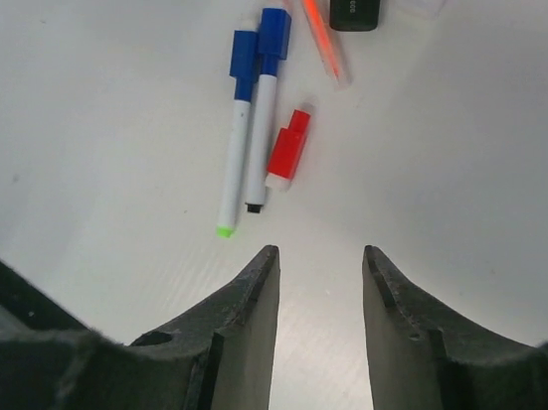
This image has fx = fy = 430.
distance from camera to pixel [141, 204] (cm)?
25.3 centimeters

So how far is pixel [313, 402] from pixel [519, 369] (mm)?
205 millimeters

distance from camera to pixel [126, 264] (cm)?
25.7 centimeters

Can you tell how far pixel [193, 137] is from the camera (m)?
0.242 meters

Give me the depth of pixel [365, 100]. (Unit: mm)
211 millimeters

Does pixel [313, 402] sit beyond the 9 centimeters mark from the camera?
yes

